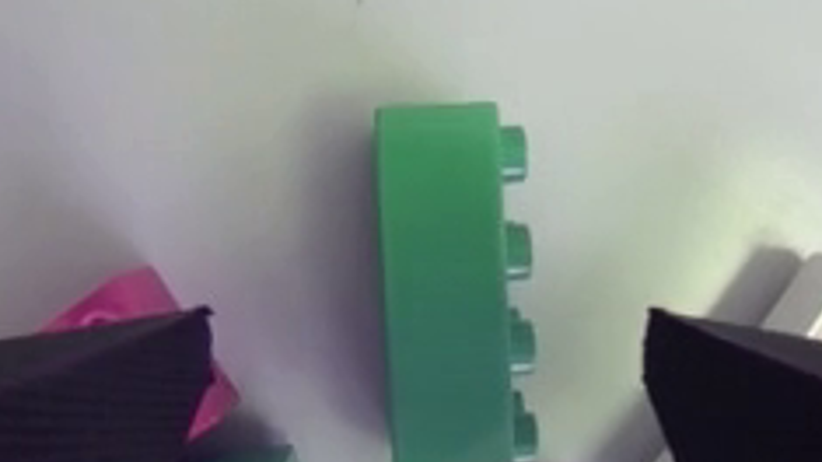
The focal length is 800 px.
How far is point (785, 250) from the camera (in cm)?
15.2
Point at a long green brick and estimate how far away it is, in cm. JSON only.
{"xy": [452, 295], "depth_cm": 11.8}
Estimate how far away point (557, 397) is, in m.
0.148
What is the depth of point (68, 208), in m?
0.148
